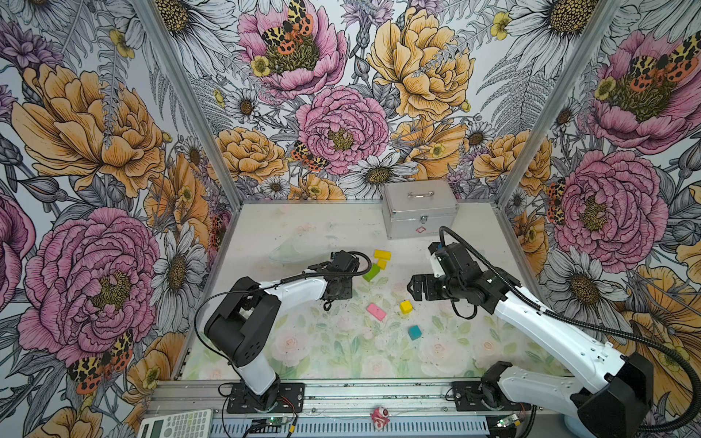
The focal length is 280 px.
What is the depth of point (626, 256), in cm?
70.2
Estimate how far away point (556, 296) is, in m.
0.950
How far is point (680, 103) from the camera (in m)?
0.581
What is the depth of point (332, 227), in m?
1.148
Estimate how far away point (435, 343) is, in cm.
85.3
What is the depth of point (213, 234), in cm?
108.2
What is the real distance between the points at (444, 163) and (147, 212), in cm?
101.1
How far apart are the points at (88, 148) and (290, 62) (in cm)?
55.8
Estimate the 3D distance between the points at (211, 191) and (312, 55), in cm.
62.1
